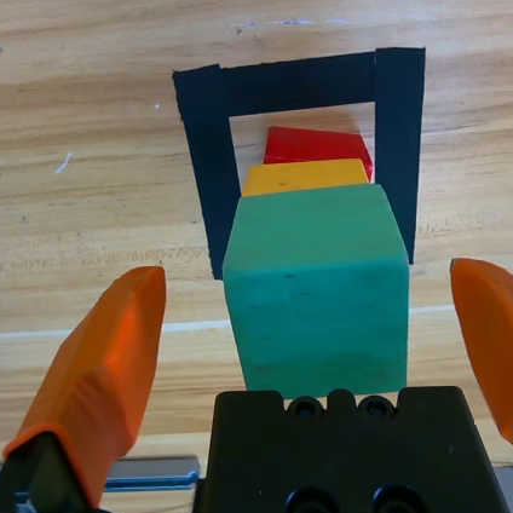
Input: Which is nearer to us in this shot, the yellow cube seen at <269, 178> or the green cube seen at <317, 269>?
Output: The green cube is closer to the camera.
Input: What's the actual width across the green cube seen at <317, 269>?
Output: roughly 43 millimetres
